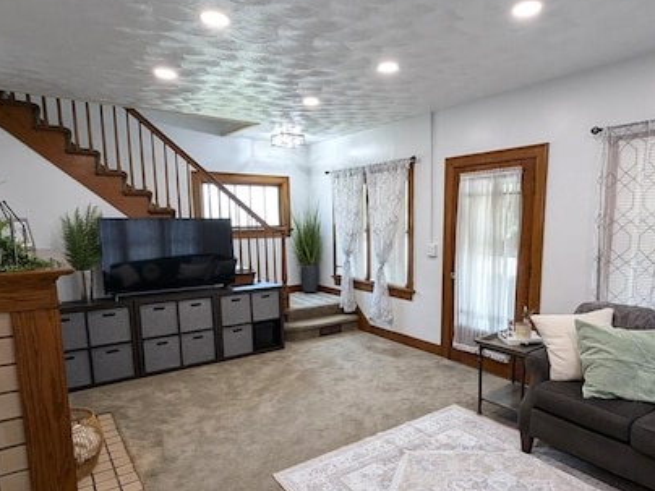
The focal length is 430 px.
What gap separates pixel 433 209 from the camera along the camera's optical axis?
451 cm

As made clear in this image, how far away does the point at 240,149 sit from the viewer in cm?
623

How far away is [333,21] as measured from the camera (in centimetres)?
250

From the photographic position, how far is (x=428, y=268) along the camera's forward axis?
15.2 ft

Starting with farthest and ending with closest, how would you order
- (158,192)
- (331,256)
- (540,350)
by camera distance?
(331,256) → (158,192) → (540,350)

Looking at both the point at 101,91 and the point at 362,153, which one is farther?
the point at 362,153

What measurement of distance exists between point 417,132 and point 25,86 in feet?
11.5

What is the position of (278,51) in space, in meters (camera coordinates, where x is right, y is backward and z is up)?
(-0.29, -2.94, 1.24)

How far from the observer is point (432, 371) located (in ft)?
13.3

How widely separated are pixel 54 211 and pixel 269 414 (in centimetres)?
273

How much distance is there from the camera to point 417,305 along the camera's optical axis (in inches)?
188

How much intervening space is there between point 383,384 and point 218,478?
1.70m

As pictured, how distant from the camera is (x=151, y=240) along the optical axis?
14.3 feet

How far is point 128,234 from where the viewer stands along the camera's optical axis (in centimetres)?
428

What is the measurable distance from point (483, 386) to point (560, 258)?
1276 mm

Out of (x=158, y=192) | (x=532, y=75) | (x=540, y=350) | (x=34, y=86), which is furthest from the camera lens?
(x=158, y=192)

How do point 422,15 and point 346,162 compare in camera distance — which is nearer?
point 422,15

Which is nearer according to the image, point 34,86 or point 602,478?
point 602,478

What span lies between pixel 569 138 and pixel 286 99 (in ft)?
7.98

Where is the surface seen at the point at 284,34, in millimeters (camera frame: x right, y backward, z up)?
(-228, -2683, 1226)

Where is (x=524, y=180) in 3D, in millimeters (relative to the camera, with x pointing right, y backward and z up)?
(1695, -3583, 547)

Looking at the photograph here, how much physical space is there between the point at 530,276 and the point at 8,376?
3.46 meters

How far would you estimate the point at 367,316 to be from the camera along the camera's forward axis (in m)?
5.53
